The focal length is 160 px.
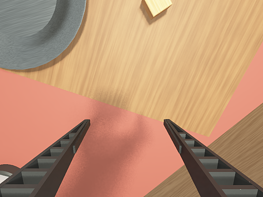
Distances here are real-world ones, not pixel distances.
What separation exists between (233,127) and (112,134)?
1070 mm

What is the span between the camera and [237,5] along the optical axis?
0.826 feet

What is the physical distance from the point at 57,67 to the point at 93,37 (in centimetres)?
8.0

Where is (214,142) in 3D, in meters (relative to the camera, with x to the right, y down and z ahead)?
(0.559, 0.301, 1.138)

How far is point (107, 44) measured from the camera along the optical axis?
10.32 inches

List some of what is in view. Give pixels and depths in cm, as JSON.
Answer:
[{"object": "block", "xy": [155, 7], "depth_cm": 22.3}]

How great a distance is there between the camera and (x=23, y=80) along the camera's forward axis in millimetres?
277

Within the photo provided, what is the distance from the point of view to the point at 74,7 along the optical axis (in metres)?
0.229

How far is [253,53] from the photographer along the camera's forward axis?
273mm

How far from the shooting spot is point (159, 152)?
325mm

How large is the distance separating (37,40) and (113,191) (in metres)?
0.329

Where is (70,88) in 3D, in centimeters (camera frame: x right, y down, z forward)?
(-10.9, -1.8, 28.2)

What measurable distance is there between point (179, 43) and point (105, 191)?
331mm

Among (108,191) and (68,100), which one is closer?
(68,100)

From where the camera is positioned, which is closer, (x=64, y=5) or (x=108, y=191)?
(x=64, y=5)

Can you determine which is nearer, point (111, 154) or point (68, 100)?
point (68, 100)

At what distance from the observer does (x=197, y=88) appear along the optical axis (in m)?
0.288

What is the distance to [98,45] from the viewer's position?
0.262m
